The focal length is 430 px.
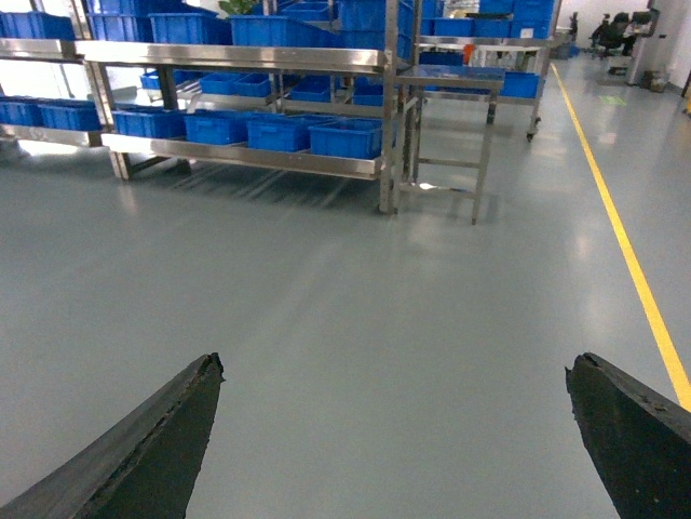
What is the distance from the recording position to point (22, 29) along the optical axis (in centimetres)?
264.2

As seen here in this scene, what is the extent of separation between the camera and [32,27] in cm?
260.6

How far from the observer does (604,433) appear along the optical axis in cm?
8.7

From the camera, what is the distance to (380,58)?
2.114 meters

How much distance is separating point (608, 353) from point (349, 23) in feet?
7.141

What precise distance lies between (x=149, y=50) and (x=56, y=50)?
638 mm

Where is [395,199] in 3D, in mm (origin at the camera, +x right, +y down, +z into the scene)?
(255, -412, 2589)

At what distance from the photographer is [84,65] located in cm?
264.3

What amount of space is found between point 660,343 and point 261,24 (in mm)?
2345

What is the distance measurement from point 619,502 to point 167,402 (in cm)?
8.9

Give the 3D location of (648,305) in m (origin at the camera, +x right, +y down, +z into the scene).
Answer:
(1.243, 0.155, 1.815)

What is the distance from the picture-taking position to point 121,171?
3.041m

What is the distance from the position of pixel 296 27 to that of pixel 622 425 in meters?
2.602

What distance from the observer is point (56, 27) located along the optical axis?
2.633 metres

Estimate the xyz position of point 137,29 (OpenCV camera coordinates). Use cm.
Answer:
(-124.2, -138.0, 249.1)

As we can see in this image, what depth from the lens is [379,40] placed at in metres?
2.488

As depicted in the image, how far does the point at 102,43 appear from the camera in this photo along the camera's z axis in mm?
2569
